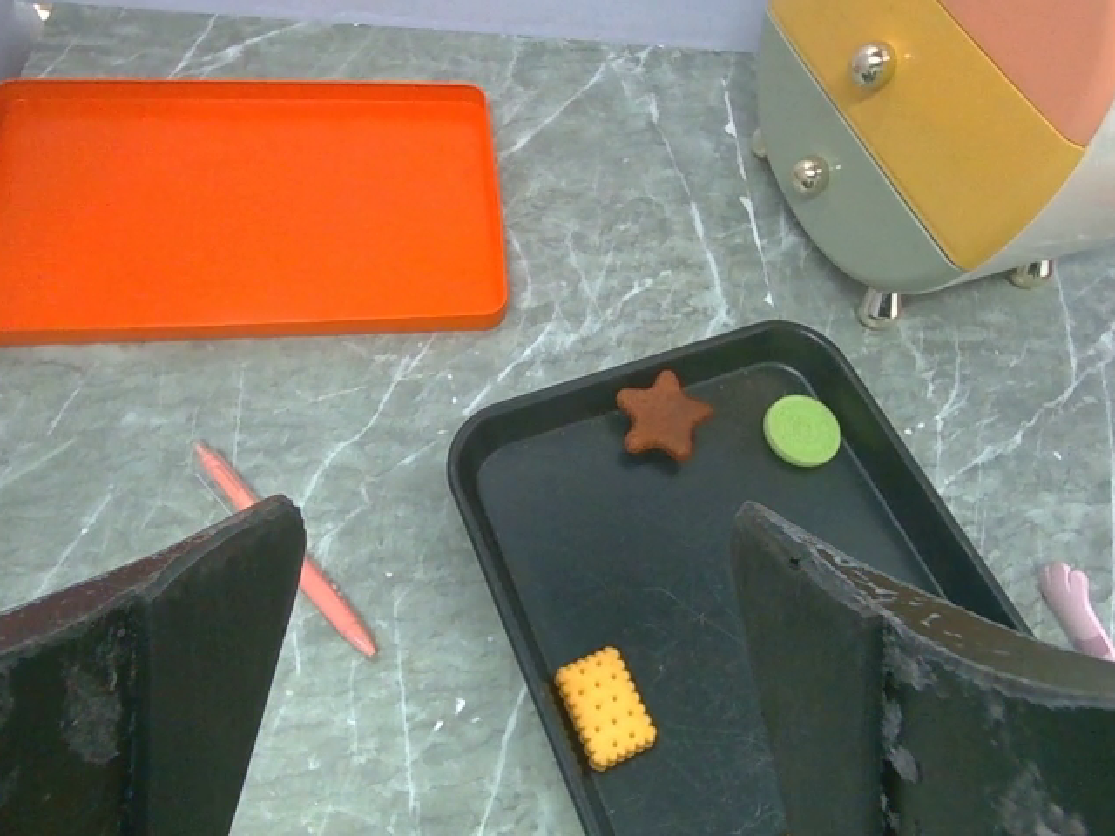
Query: Scanning the photo from its right edge to its left, does the centre come before or after the green round?
Result: After.
Query: If the green round were nudged away from the picture's centre line, which way would it travel, right or left?
Result: Right.
